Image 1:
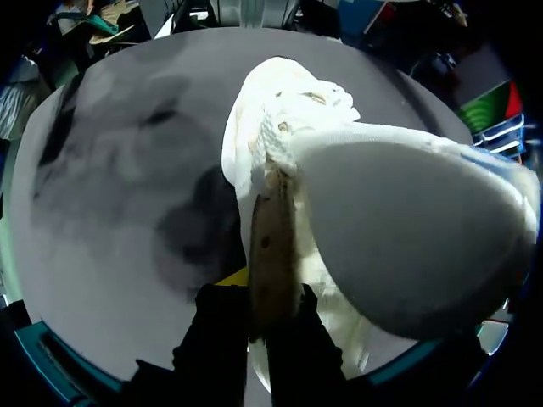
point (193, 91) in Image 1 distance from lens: 6.6 inches
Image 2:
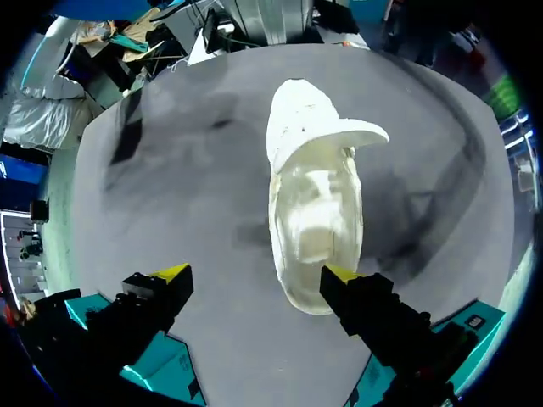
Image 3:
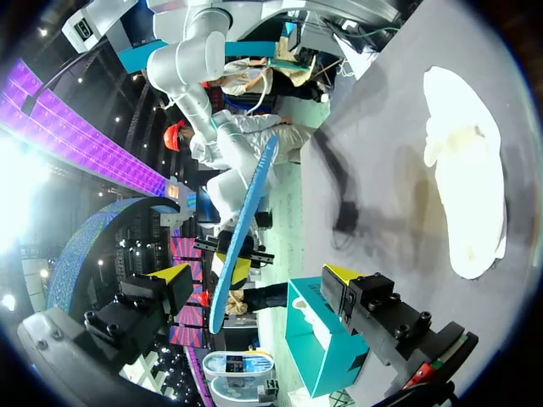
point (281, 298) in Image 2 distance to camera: 9.2 inches
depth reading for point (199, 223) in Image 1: 6.1 inches
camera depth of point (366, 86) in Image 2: 9.3 inches
